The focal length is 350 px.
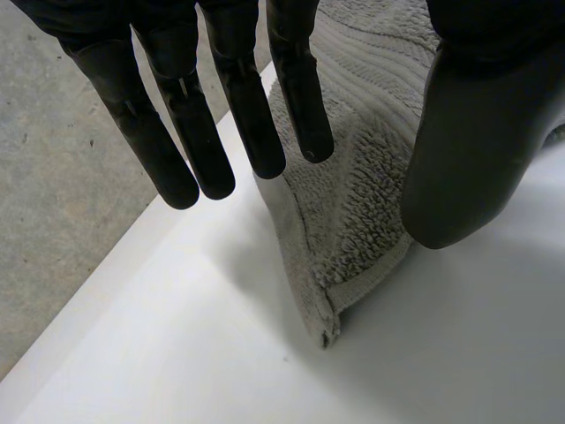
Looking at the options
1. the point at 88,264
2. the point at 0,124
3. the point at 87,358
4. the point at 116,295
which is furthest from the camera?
the point at 88,264

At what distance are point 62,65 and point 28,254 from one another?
225 mm

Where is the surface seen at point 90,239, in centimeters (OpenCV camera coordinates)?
(-24.5, 3.2, 43.7)

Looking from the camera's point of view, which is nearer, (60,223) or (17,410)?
(17,410)

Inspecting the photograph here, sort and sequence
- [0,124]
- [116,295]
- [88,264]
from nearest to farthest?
[116,295], [0,124], [88,264]

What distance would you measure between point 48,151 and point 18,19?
139 mm

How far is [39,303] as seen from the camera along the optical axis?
1.381ft

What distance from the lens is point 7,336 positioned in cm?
41.1

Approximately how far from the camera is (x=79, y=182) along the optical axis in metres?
0.422

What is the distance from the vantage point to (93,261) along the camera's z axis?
0.442 metres

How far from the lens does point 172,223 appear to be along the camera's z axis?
34.1cm

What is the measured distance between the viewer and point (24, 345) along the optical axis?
42.0cm

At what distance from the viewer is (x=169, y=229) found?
0.337 m

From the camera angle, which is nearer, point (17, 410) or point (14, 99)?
point (17, 410)

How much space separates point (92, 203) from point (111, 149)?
0.236 ft

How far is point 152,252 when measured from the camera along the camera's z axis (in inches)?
12.87

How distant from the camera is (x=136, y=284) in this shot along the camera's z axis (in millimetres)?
302

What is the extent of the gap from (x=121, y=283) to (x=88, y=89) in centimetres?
24.2

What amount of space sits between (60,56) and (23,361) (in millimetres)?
354

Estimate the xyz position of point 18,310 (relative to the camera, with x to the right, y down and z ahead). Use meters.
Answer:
(-0.318, 0.115, 0.412)

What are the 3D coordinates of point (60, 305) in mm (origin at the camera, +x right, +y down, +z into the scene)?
(-280, 114, 432)

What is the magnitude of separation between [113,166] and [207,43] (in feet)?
0.677

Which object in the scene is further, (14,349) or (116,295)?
(14,349)
